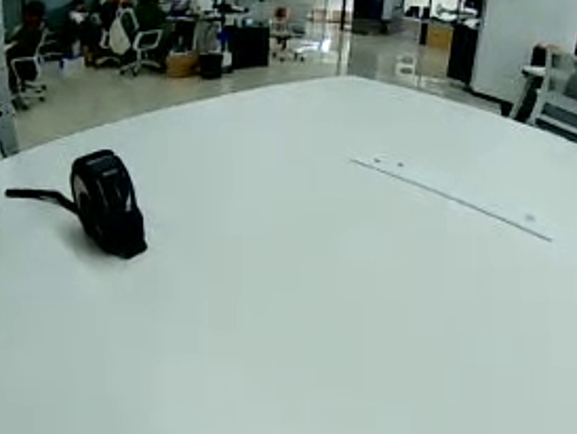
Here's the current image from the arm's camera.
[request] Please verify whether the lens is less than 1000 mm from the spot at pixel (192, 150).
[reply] yes
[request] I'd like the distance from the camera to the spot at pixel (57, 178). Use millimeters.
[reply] around 578 mm
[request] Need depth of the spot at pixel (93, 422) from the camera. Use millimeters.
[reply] around 242 mm
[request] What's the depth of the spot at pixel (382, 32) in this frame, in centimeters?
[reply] around 574.9 cm
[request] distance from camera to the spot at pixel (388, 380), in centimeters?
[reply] around 28.9 cm
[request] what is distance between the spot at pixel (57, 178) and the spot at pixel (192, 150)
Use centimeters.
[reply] around 20.8 cm
